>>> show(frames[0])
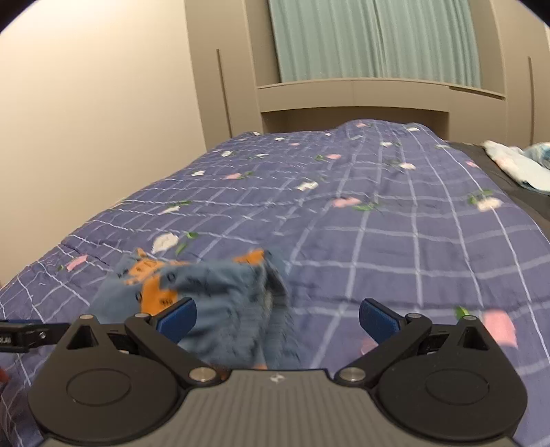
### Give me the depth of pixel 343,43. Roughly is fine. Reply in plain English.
In this image, the depth of pixel 343,43 is roughly 1638 mm.

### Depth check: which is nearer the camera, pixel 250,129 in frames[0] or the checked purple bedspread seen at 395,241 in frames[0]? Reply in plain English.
For pixel 250,129 in frames[0] versus the checked purple bedspread seen at 395,241 in frames[0], closer to the camera is the checked purple bedspread seen at 395,241 in frames[0].

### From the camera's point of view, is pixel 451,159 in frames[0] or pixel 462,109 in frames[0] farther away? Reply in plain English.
Between pixel 462,109 in frames[0] and pixel 451,159 in frames[0], the one lying at greater depth is pixel 462,109 in frames[0].

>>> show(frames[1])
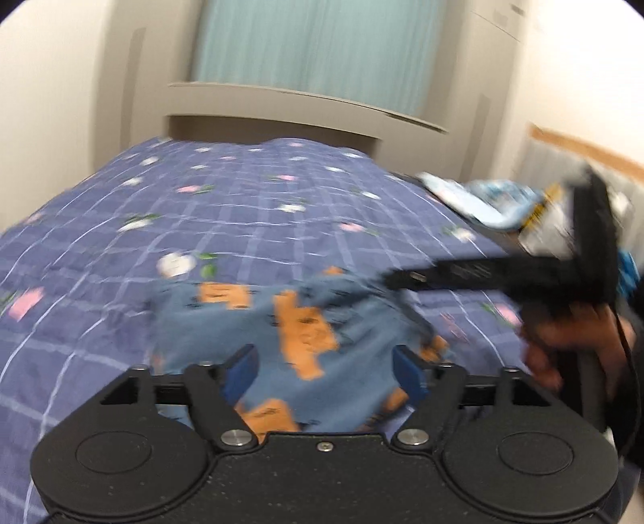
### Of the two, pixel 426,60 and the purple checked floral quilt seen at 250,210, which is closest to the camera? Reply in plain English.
From the camera's viewpoint, the closer of pixel 426,60 and the purple checked floral quilt seen at 250,210 is the purple checked floral quilt seen at 250,210.

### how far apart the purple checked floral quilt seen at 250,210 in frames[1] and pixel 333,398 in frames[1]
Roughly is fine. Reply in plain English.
The purple checked floral quilt seen at 250,210 in frames[1] and pixel 333,398 in frames[1] sit about 427 mm from each other.

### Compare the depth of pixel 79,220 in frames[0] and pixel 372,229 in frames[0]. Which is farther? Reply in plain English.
Looking at pixel 79,220 in frames[0] and pixel 372,229 in frames[0], the one further back is pixel 79,220 in frames[0].

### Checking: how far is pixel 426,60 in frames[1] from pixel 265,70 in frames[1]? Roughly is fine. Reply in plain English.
Pixel 426,60 in frames[1] and pixel 265,70 in frames[1] sit about 1325 mm from each other.

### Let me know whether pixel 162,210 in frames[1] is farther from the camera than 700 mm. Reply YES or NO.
NO

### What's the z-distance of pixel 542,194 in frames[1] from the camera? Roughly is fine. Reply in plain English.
The distance from the camera to pixel 542,194 in frames[1] is 979 mm.

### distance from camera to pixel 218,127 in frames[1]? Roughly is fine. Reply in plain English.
Relative to the camera, pixel 218,127 in frames[1] sits at a depth of 1705 mm.

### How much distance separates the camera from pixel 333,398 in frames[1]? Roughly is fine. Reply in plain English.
The camera is separated from pixel 333,398 in frames[1] by 190 mm.

